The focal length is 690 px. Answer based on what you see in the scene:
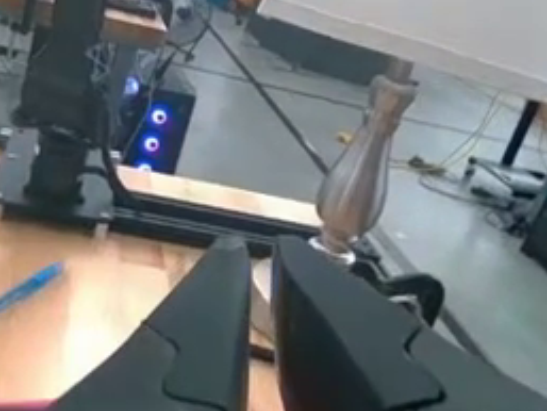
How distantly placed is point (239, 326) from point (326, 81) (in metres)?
5.798

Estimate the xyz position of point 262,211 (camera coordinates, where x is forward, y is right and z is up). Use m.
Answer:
(0.869, -0.016, -0.007)

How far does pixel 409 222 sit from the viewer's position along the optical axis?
153.96 inches

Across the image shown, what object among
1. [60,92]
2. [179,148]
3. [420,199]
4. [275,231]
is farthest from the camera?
[420,199]

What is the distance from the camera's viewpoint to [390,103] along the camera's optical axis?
602 millimetres

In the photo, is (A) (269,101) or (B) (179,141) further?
(A) (269,101)

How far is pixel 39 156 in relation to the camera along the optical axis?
684 millimetres

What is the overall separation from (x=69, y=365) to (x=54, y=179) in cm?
24.0

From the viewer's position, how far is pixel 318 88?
5577mm

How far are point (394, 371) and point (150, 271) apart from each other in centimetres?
62.4

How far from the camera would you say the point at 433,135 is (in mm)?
5168

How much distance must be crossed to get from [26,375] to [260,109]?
4.324 meters

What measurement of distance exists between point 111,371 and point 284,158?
3.854 metres

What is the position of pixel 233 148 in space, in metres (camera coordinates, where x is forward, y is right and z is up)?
(3.823, -0.232, 0.321)

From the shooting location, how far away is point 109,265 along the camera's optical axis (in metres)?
0.659

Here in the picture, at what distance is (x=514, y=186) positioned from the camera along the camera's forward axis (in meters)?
4.542

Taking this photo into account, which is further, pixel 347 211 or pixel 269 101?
pixel 269 101

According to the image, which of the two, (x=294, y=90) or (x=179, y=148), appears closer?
(x=179, y=148)

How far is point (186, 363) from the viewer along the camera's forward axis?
6.7cm

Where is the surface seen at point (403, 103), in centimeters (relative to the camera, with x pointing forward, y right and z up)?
(60.3, 10.9, 8.8)

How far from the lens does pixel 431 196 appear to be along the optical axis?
4505 mm

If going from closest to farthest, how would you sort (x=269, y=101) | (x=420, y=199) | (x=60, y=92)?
(x=60, y=92) → (x=420, y=199) → (x=269, y=101)
